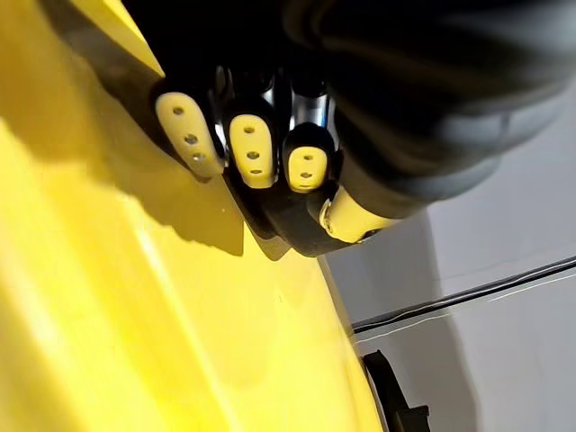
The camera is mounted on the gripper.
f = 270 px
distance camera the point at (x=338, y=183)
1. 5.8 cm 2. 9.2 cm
2. 9.2 cm

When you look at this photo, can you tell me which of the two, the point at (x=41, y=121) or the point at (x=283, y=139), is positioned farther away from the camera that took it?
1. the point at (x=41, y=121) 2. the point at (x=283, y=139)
2. the point at (x=283, y=139)

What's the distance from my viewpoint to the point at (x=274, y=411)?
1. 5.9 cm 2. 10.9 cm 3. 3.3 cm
2. 10.9 cm

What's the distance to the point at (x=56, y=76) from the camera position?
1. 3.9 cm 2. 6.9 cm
2. 6.9 cm

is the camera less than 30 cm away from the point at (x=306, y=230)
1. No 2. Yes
2. Yes

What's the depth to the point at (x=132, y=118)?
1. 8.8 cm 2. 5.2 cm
1. 8.8 cm

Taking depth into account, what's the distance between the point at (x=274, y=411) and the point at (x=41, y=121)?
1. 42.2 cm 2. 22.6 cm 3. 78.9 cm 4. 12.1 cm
4. 12.1 cm

